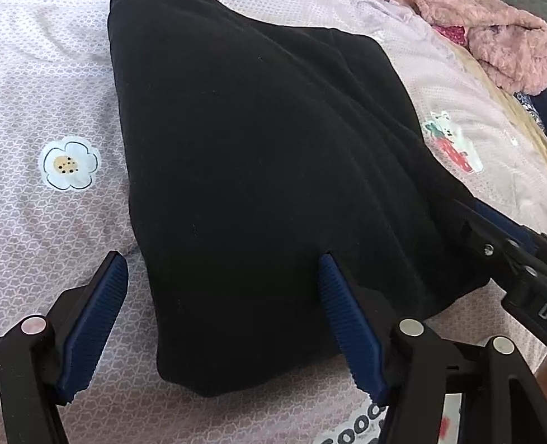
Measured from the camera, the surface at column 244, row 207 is 4.7 inches away.
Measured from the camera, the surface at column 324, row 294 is 4.6 inches away.
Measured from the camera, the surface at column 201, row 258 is 4.4 inches away.
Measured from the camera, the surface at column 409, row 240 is 6.3 inches away.
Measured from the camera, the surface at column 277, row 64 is 6.3 inches away.
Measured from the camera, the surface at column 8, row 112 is 5.8 inches away.
